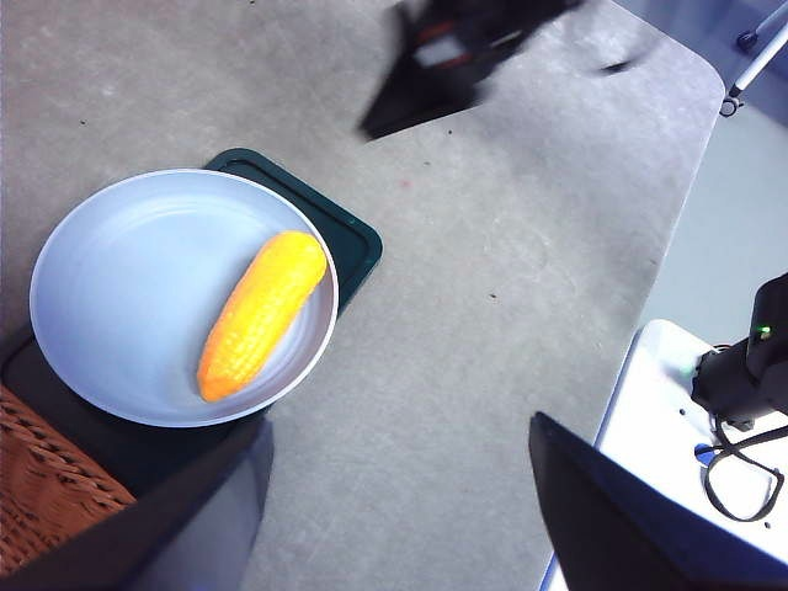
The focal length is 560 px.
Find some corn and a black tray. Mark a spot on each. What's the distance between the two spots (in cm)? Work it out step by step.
Corn: pixel (266, 301), depth ~ 38.9 cm
Black tray: pixel (140, 454), depth ~ 36.4 cm
Gap in the image plane ~ 12.5 cm
Depth gap = 38.9 - 36.4 = 2.5 cm
Distance = sqrt(gap in the image plane**2 + depth gap**2) = sqrt(12.5**2 + 2.5**2) = 12.7 cm
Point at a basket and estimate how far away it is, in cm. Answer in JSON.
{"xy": [58, 493], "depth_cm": 30.5}
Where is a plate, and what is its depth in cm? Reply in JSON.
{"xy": [138, 271], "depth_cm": 41.8}
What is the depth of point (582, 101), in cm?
65.1
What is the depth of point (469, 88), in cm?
30.0
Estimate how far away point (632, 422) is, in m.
0.467
